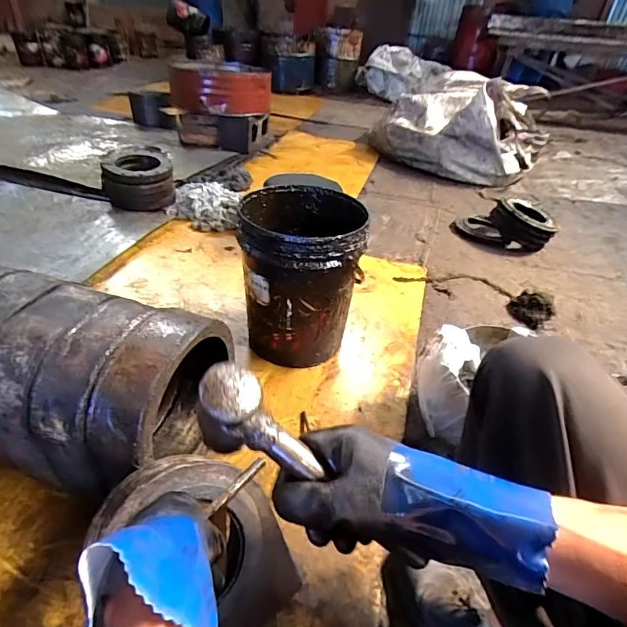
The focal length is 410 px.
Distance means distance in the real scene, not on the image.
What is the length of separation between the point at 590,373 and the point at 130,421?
22.28 inches

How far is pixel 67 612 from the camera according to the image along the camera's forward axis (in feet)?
2.001

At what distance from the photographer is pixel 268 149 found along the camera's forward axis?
8.506 ft

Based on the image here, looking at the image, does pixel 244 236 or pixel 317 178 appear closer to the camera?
pixel 244 236

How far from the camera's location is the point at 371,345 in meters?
1.137

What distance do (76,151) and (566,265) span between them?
2.382m

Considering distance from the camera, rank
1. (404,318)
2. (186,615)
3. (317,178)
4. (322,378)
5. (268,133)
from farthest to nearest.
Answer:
(268,133) → (317,178) → (404,318) → (322,378) → (186,615)

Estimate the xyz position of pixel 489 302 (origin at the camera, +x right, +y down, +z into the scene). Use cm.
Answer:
(58.7, -3.5, 136.4)

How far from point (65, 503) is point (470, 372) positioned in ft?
2.841

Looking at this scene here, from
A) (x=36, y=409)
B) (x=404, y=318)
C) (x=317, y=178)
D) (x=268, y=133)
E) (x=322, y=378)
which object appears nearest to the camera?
(x=36, y=409)

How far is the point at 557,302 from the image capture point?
1.425 metres

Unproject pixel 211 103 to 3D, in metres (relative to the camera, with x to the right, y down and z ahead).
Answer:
(-0.540, -1.113, 2.165)

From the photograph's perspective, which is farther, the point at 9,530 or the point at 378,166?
the point at 378,166

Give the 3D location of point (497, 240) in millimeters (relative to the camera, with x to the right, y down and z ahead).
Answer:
(789, -313, 1752)

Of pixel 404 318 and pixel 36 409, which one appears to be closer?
pixel 36 409

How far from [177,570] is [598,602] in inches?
11.38

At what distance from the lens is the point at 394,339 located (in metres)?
1.175

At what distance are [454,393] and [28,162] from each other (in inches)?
85.88

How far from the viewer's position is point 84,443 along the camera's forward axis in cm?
61.5

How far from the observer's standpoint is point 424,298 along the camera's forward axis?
137.3 centimetres

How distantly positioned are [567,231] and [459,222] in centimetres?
51.4

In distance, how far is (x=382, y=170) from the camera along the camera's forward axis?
236.5cm

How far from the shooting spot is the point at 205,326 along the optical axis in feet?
2.271
